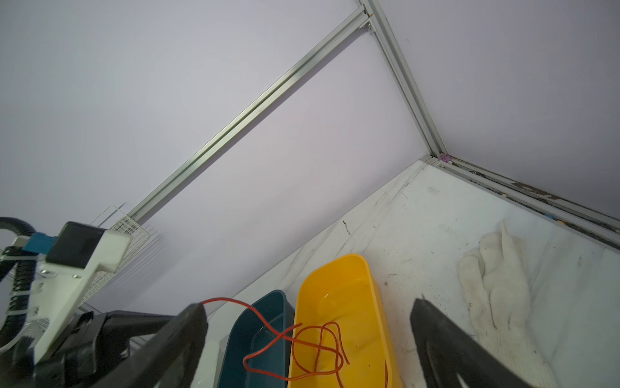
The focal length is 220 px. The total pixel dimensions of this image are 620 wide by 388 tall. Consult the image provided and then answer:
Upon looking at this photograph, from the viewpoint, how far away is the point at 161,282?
28.59 inches

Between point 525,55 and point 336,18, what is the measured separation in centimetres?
37.9

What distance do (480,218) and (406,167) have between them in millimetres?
297

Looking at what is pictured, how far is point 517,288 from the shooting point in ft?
0.905

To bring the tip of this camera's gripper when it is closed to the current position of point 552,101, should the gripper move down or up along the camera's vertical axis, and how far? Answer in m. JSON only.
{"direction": "up", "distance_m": 0.160}

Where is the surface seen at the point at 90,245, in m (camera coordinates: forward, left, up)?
(0.178, 0.177, -0.045)

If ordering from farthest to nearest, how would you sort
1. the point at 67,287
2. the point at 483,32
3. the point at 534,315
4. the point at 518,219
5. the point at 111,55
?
1. the point at 111,55
2. the point at 518,219
3. the point at 483,32
4. the point at 534,315
5. the point at 67,287

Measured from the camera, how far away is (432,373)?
8.1cm

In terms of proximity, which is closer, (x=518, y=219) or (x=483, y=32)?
(x=483, y=32)

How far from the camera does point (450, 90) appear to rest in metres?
0.458

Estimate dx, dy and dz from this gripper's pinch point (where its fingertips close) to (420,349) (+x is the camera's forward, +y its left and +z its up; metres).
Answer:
(-0.006, -0.048, -0.011)

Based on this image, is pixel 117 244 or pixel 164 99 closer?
pixel 117 244

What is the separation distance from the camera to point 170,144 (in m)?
0.573

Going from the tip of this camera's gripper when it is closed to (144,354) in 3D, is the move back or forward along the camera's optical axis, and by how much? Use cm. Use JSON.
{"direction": "back", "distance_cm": 2.8}

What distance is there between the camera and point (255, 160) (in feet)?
2.018

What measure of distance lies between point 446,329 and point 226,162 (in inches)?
24.00

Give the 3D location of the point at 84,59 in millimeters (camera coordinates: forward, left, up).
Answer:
(494, 505, 272)

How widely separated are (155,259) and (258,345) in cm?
43.5

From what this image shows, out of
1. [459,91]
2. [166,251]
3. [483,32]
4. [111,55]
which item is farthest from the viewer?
[166,251]

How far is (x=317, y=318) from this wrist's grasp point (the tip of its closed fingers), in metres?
0.409

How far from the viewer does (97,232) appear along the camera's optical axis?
0.597 ft

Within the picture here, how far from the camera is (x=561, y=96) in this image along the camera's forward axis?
0.929ft

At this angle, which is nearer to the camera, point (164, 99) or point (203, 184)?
point (164, 99)

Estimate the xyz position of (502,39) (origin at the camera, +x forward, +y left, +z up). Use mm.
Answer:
(306, -277, 195)

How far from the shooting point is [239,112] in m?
0.564

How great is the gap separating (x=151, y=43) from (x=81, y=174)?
376 millimetres

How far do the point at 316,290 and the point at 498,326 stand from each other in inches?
11.79
